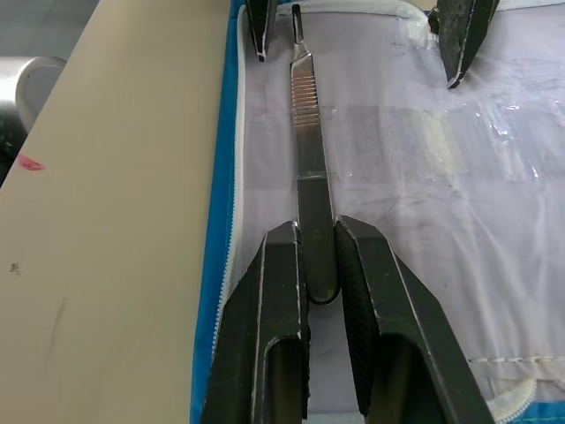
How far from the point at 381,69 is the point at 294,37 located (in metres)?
0.037

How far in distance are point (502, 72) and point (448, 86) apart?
2.2 centimetres

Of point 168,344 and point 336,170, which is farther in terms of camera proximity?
point 336,170

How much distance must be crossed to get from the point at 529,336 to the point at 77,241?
125mm

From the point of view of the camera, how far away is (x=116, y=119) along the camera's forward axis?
0.392 ft

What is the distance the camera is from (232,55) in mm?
134

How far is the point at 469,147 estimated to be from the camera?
0.115 m

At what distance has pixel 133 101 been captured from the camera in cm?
12.3

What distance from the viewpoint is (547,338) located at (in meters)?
0.085

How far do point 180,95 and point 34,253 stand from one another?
0.068 m

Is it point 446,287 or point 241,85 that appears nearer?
point 446,287

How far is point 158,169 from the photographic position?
4.32 inches

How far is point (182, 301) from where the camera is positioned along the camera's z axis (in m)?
0.093

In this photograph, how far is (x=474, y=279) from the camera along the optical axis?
9.5cm

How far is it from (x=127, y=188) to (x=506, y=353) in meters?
0.114

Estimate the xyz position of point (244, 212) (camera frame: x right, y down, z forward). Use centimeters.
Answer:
(-1.1, 0.1, 10.4)

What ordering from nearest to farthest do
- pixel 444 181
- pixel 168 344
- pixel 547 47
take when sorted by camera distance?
pixel 168 344 → pixel 444 181 → pixel 547 47

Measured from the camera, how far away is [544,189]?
0.107 metres

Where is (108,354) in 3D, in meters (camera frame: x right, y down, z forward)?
(-0.044, 0.037, 0.088)

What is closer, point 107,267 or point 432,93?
point 107,267

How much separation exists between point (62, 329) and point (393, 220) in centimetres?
9.6

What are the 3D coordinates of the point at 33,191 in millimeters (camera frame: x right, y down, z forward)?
(-77, -5, 107)

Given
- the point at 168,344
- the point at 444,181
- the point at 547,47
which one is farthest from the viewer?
the point at 547,47
